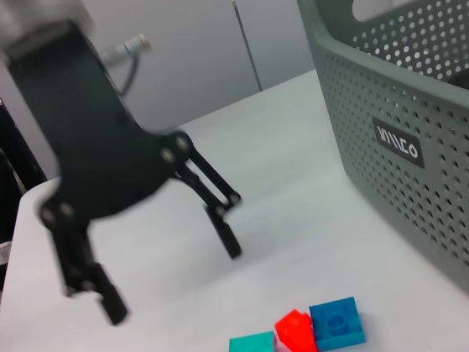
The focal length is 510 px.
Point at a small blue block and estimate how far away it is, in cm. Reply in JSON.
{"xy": [336, 322], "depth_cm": 33.2}
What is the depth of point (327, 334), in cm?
32.7
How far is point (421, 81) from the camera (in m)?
0.263
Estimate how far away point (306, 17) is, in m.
0.378
